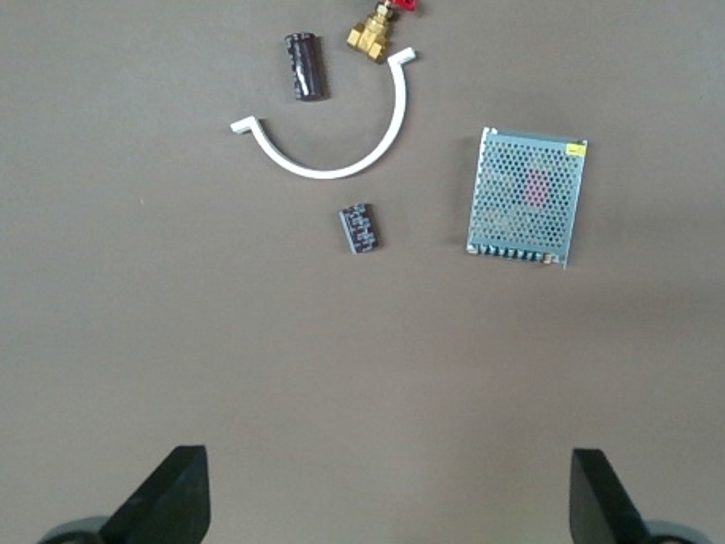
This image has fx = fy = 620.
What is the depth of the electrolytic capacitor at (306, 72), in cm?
59.3
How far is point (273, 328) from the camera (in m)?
0.678
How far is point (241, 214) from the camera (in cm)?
65.6
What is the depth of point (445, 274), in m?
0.658
